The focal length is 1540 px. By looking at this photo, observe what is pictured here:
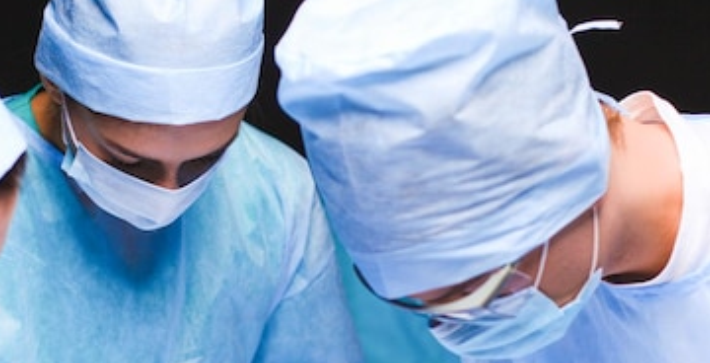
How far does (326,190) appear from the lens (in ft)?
4.89

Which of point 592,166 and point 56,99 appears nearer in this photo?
point 592,166

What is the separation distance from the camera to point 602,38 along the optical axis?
2.58m

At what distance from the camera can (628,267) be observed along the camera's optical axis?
159cm

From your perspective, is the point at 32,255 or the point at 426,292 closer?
the point at 426,292

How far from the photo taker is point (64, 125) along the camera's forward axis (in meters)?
1.87

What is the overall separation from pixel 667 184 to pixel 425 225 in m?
0.27

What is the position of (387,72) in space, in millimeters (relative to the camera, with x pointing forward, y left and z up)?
(1375, -29, 98)

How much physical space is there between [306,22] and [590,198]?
0.32 metres

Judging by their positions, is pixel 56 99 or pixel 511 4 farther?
pixel 56 99

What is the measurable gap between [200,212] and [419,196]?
0.65 m

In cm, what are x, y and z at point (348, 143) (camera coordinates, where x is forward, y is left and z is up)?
(142, 1, 4)

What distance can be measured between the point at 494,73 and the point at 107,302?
30.3 inches

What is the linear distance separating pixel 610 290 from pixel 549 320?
0.56ft

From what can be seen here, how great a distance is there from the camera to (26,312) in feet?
6.32

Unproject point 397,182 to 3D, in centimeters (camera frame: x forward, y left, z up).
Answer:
(143, -4, 0)

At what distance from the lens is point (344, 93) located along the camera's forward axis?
4.54 ft

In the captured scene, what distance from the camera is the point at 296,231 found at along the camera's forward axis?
83.7 inches

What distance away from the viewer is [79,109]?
184 cm

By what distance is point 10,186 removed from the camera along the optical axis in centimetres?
138

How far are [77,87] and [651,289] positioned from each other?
27.3 inches
